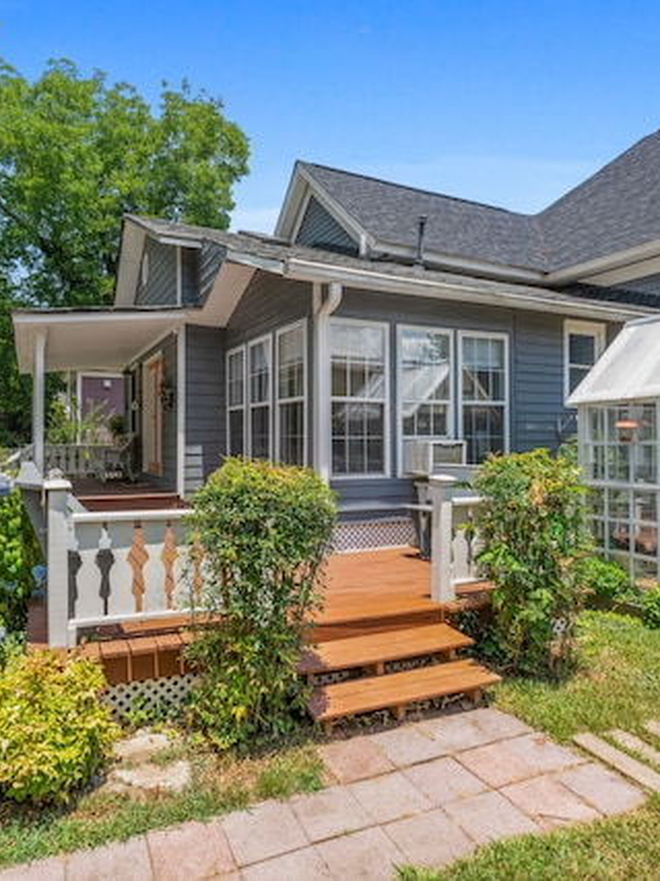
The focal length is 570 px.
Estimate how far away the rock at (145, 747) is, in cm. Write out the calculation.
Opposite edges: (116, 761), (174, 738)
Actual span ≈ 36.6 cm
Span in the image = √((174 − 116)² + (761 − 738)²) = 62 px
Distance = focal length × actual span / span in the image = 570 × 36.6 / 62 = 336.5 cm
